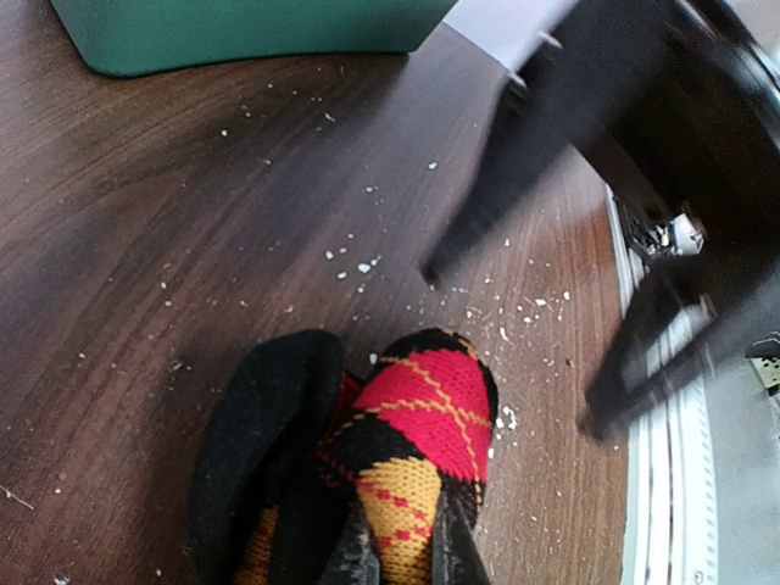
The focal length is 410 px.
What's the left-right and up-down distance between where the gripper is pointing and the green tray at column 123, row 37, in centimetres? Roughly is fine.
Translate 12 cm left and 14 cm up.
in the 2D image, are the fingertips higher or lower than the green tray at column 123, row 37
The fingertips are lower in the 2D image.
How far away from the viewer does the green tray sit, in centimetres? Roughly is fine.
I'd estimate 12 cm.
